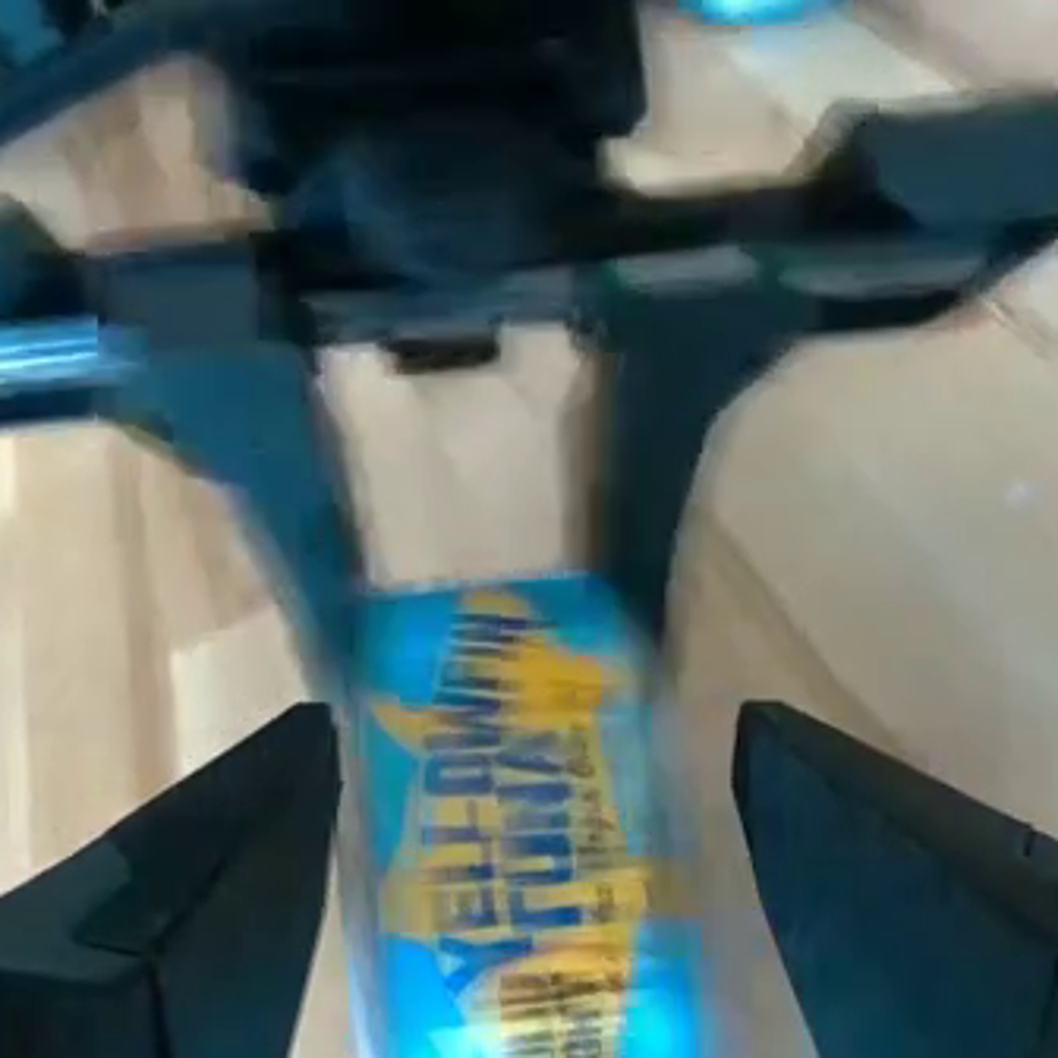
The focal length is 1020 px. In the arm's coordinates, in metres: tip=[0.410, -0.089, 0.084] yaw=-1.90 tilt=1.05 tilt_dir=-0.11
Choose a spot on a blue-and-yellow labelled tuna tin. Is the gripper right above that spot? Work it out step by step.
Blue-and-yellow labelled tuna tin: pixel (530, 943)
Spot straight below the gripper: (705, 993)
Error right in the image ~ -0.011 m
Error up in the image ~ -0.010 m (measured in the arm's xy plane; from this camera angle, the point appears above the landing spot)
Image right, in the arm's axes = (cos(yaw), sin(yaw)) = (cos(-1.90), sin(-1.90)) = (-0.323, -0.946)
Image up, in the arm's axes = (-sin(yaw), cos(yaw)) = (0.946, -0.323)
Move = error right * image right + error up * image up = -0.011 * (-0.323, -0.946) + (-0.010) * (0.946, -0.323) = (-0.006, 0.014) m
Target = tip + move = (0.410, -0.089) + (-0.006, 0.014) = (0.404, -0.075) m
Length of the move = sqrt((-0.006)**2 + 0.014**2) = 0.015 m
Lined up (within 0.02 m)? 0.015 < 0.02, so yes
